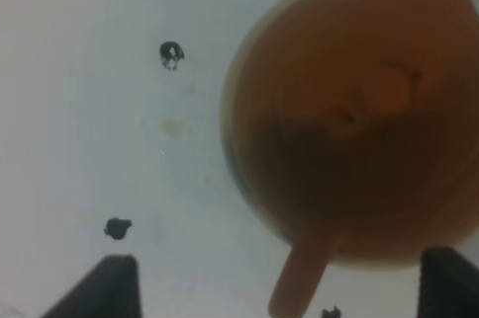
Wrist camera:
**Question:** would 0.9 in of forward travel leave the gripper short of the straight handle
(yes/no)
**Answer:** yes

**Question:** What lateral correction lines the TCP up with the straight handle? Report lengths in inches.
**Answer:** right: 0.4

